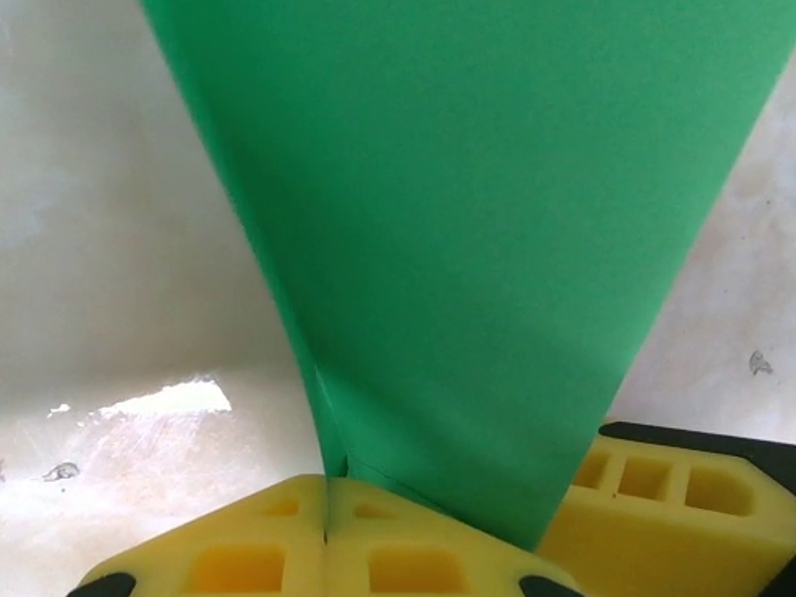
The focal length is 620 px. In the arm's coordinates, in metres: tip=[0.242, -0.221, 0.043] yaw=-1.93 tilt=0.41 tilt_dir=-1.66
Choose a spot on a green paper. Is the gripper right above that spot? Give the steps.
Green paper: pixel (476, 114)
Going straight down, the gripper lands at: (265, 407)
Error right in the image ≈ 0.012 m
Error up in the image ≈ 0.059 m
Image right, in the arm's axes = (cos(yaw), sin(yaw)) = (cos(-1.93), sin(-1.93)) = (-0.352, -0.936)
Image up, in the arm's axes = (-sin(yaw), cos(yaw)) = (0.936, -0.352)
Move = error right × image right + error up × image up = 0.012 × (-0.352, -0.936) + 0.059 × (0.936, -0.352) = (0.051, -0.032) m
Target = tip + move = (0.242, -0.221) + (0.051, -0.032) = (0.293, -0.253) m
Distance to move = √(0.051² + (-0.032)²) = 0.060 m
Lined up (within 0.02 m)? 0.060 ≥ 0.02, so no
